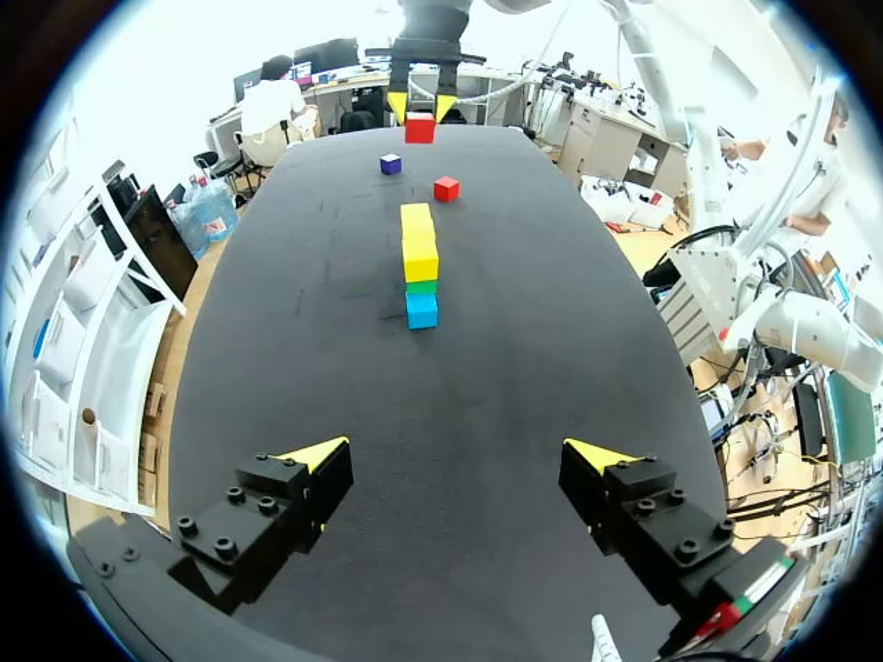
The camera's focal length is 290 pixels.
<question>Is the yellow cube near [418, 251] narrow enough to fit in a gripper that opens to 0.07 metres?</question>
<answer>Yes</answer>
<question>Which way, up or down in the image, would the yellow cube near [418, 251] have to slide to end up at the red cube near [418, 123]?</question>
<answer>Up</answer>
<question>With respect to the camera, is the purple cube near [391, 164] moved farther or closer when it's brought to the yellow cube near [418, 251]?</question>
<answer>Closer</answer>
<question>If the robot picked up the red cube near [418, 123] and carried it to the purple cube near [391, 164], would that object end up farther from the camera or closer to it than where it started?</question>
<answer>Farther</answer>
